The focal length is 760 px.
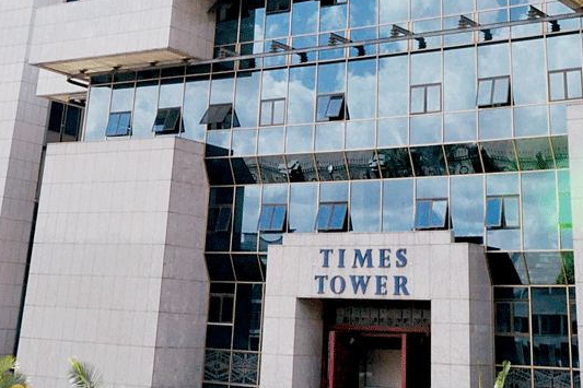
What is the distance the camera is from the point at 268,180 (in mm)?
27362

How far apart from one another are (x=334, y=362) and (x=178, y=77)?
40.9ft

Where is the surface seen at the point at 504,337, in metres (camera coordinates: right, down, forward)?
(6.43, 4.32, 23.04)

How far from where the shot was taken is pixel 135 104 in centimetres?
2986

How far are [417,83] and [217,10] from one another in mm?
8764

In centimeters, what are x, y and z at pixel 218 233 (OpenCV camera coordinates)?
(-269, 144, 2783)

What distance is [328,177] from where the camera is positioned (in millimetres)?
26287

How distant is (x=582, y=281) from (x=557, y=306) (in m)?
2.96

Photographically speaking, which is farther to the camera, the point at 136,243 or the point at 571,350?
the point at 136,243

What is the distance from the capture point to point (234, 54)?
28.4m

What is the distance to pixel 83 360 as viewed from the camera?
2657cm

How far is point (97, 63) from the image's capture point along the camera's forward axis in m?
29.9

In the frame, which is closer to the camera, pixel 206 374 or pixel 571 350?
pixel 571 350

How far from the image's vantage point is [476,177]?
78.6 feet

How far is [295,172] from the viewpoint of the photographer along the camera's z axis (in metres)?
26.8

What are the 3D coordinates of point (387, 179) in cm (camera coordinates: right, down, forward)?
(320, -47, 2530)

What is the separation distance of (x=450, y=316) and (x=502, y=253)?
2.67 meters

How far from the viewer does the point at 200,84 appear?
28883 millimetres

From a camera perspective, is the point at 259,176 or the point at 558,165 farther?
the point at 259,176

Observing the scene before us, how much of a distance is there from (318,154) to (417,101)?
150 inches

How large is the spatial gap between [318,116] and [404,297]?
7.19m
